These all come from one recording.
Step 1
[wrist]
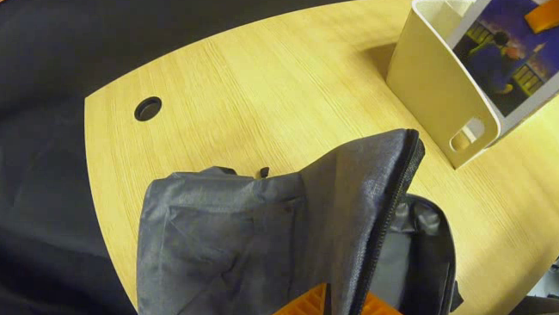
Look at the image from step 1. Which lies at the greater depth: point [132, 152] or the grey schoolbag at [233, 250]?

Of point [132, 152] and the grey schoolbag at [233, 250], the one with the larger depth is point [132, 152].

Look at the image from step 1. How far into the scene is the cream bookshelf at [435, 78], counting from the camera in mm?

The cream bookshelf at [435, 78] appears at a camera distance of 335 millimeters.

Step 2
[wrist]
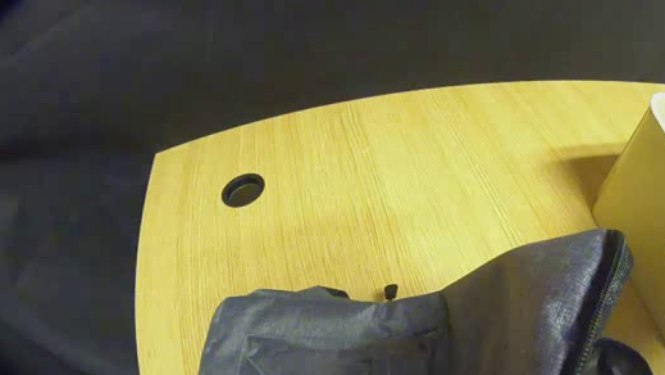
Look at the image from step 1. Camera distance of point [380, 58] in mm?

From the lens, point [380, 58] is about 495 millimeters away.

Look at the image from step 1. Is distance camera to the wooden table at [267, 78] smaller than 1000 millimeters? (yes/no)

Yes.

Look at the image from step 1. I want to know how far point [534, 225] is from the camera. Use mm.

Point [534, 225] is at a depth of 309 millimeters.

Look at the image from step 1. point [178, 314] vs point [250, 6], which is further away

Comparing how far point [178, 314] and point [250, 6] are from the camera, the farther is point [250, 6].

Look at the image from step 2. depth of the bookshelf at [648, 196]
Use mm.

From the lens, the bookshelf at [648, 196] is about 320 millimeters away.

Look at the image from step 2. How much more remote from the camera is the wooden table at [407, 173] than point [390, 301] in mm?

Along the optical axis, the wooden table at [407, 173] is offset behind point [390, 301] by 156 millimeters.

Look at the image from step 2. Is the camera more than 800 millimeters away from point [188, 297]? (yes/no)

No.

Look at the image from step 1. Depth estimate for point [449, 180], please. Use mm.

The distance from the camera to point [449, 180] is 365 millimeters.

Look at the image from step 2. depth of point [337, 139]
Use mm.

The distance from the camera to point [337, 139] is 583 millimeters.

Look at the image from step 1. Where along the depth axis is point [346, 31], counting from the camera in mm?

The distance between the camera and point [346, 31] comes out to 542 millimeters.

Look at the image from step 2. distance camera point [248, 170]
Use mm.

From the look of it, point [248, 170] is 570 millimeters from the camera.

